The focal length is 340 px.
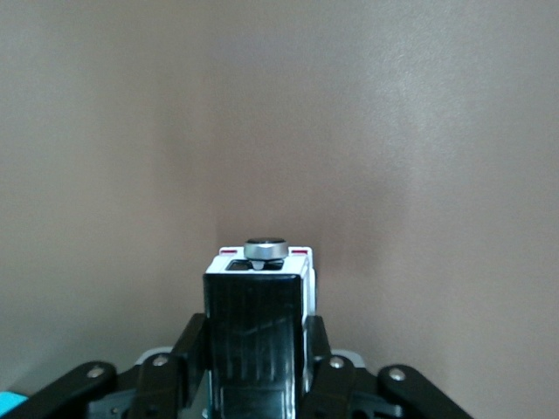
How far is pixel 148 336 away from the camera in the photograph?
212 mm

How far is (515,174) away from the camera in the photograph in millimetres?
165

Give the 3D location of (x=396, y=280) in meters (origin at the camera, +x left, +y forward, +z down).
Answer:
(-0.062, 0.180, 0.037)

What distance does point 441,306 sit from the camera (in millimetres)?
177

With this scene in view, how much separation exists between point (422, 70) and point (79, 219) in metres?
0.217

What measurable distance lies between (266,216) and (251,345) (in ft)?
0.245

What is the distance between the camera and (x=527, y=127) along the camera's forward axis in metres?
0.161

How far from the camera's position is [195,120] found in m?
0.192

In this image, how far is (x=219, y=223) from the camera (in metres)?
0.196

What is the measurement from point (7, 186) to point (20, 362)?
12.3cm

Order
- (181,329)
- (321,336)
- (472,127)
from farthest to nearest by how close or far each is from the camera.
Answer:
(181,329)
(472,127)
(321,336)

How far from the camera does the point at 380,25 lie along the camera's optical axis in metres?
0.169

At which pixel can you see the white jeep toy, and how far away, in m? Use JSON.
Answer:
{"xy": [262, 279], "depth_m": 0.135}

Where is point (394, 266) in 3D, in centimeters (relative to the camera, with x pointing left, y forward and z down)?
(-6.0, 18.0, 3.0)

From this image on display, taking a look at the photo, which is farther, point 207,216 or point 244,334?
point 207,216

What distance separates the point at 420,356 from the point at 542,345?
0.194 ft

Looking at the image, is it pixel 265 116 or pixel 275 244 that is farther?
pixel 265 116

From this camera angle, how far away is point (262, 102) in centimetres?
18.4
